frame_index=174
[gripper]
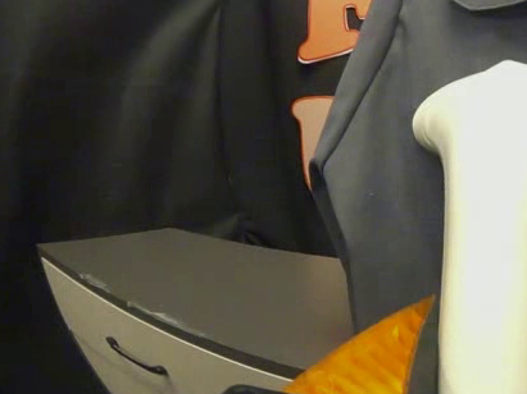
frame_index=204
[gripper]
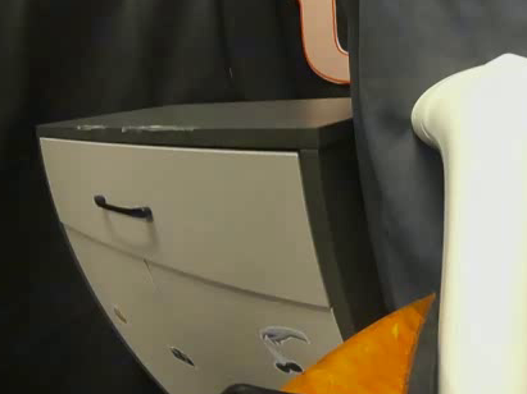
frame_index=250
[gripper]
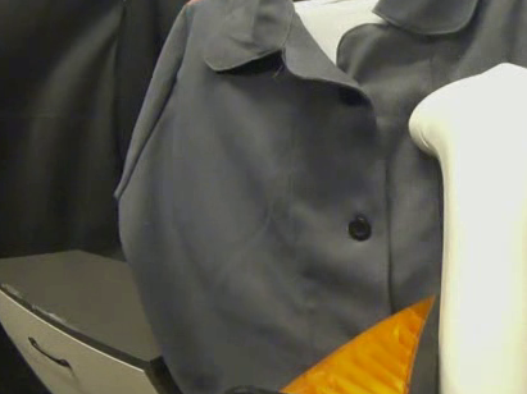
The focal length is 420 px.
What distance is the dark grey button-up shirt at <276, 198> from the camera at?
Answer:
12.0 in
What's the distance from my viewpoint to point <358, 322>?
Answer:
10.6 in
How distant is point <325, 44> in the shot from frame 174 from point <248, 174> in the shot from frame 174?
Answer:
18.2 in
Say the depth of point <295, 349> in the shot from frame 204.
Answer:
16.7 in
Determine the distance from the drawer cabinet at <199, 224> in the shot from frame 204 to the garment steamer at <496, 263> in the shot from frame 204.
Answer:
13.2 in
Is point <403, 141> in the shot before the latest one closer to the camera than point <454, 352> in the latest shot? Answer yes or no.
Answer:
no
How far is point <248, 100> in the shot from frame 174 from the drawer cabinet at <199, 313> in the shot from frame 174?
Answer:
33.6 in
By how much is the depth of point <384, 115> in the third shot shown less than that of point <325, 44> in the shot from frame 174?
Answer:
28.0 in
